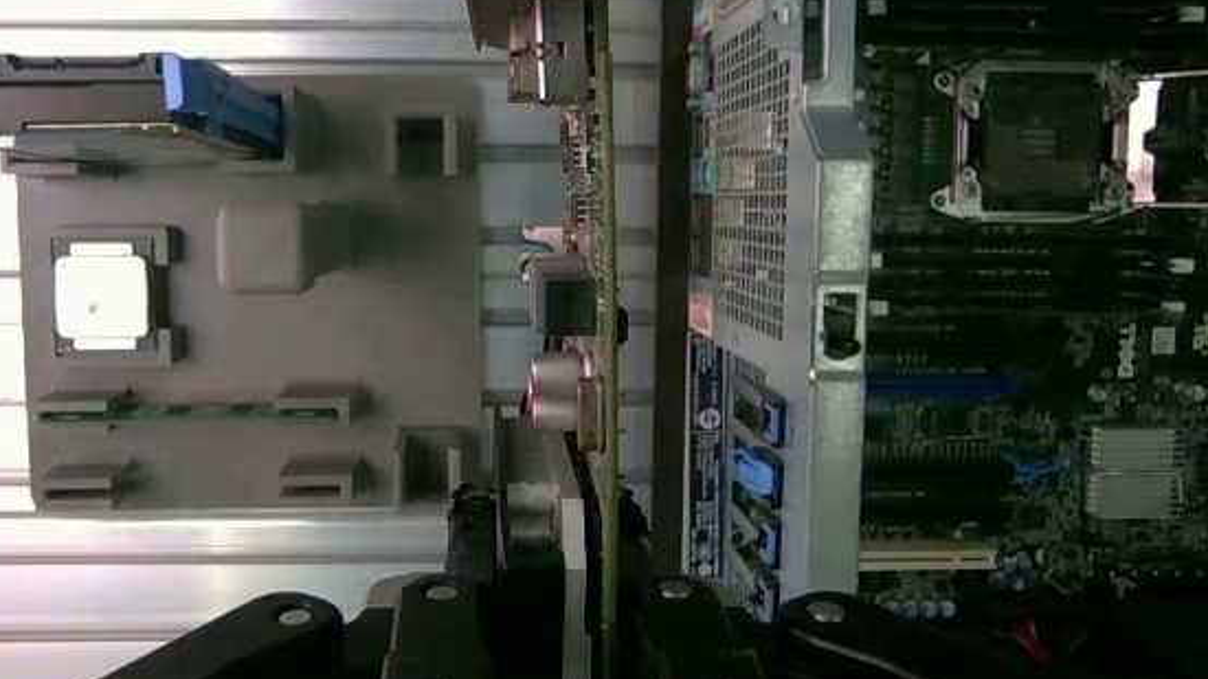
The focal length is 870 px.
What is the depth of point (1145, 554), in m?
0.422
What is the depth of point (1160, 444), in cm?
41.2
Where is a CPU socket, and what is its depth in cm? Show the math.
Position in the image: (1042, 126)
Edge pixels: (955, 141), (1126, 144)
Apparent size = √((1126 - 955)² + (144 - 141)²) = 171 px
Real size ≈ 8.1 cm
Distance from the camera = focal length × real size / apparent size = 870 × 8.1 / 171 = 41.2 cm
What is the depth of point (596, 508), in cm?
12.6
